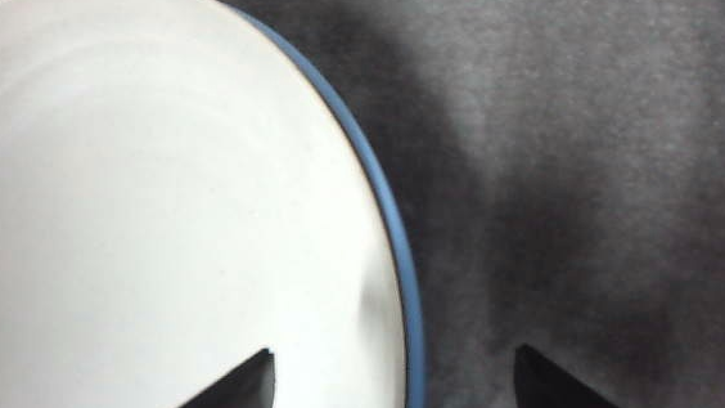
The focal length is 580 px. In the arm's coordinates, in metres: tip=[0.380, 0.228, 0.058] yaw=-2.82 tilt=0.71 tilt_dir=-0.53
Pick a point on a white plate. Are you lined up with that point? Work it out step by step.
White plate: at (165, 243)
Where the gripper would land if it went straight down: (400, 365)
Error right in the image: about -0.086 m
Error up in the image: about 0.031 m
Image right, in the arm's axes = (cos(yaw), sin(yaw)) = (cos(-2.82), sin(-2.82)) = (-0.949, -0.316)
Image up, in the arm's axes = (-sin(yaw), cos(yaw)) = (0.316, -0.949)
Move = error right * image right + error up * image up = -0.086 * (-0.949, -0.316) + 0.031 * (0.316, -0.949) = (0.091, -0.002) m
Goal = tip + move = (0.380, 0.228) + (0.091, -0.002) = (0.471, 0.226) m
Distance to move = sqrt(0.091^2 + (-0.002)^2) = 0.091 m
Lined up (within 0.02 m)? 0.091 >= 0.02, so no
